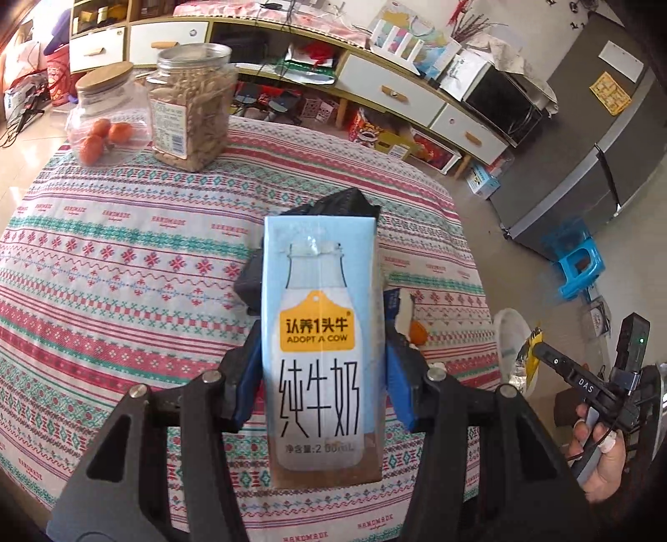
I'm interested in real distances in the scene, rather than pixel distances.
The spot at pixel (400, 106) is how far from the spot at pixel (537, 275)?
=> 1301 millimetres
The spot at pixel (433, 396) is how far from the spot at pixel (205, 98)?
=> 300 millimetres
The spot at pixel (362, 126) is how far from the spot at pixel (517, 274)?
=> 1072 millimetres
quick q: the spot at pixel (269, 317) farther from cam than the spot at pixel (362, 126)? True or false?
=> false
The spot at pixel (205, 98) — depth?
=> 208 millimetres
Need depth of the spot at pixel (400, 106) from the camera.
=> 916 millimetres
